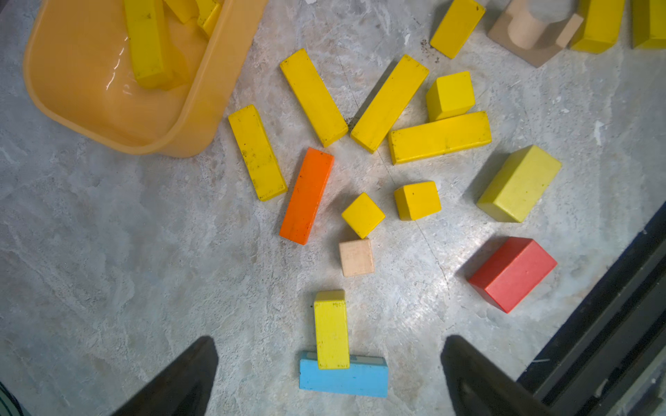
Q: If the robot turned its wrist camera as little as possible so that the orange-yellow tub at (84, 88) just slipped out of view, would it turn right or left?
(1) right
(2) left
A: (1)
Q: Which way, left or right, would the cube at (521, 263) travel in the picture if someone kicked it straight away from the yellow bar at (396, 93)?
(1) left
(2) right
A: (2)
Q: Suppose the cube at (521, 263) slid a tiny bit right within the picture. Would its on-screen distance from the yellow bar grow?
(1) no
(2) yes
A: (2)
